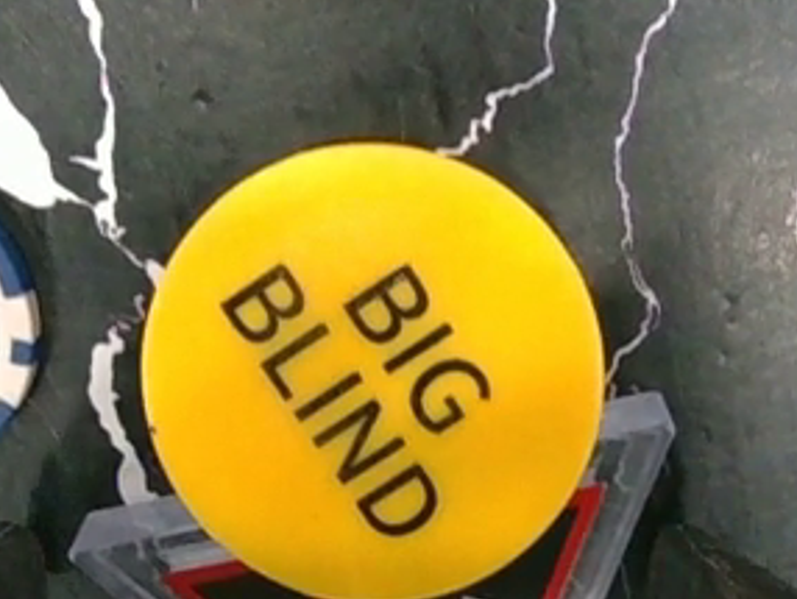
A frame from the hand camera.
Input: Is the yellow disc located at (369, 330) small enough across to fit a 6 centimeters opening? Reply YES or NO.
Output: YES
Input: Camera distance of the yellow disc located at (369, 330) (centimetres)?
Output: 12.6 centimeters
